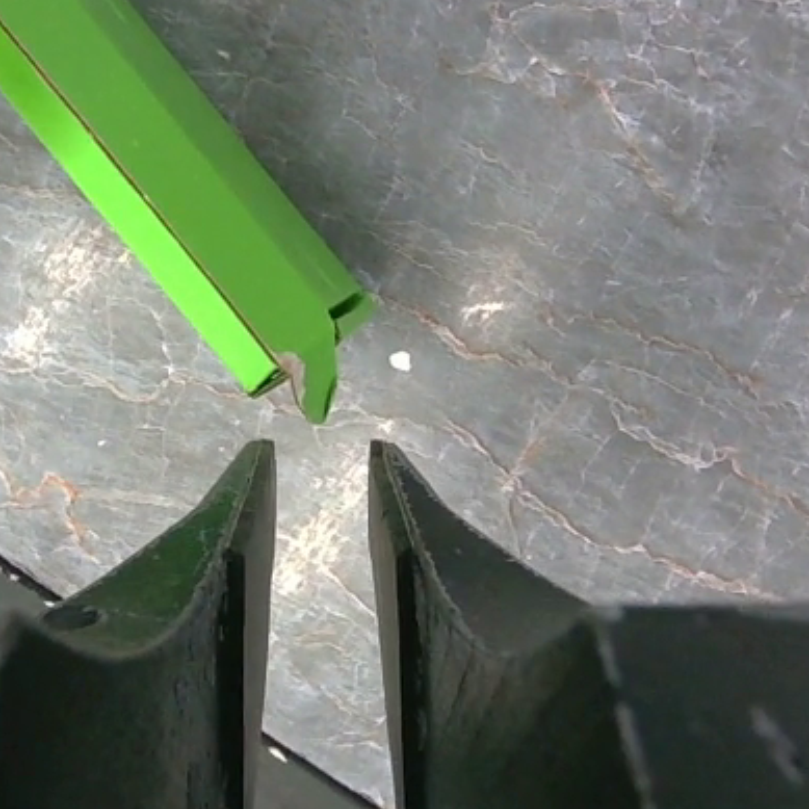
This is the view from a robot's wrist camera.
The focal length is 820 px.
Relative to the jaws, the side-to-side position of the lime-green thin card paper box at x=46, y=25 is 55 millimetres to the left.
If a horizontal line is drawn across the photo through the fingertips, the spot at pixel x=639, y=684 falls below it.
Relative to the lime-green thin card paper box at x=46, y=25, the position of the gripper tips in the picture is lower.
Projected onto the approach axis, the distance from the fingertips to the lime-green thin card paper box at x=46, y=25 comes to 78 millimetres.
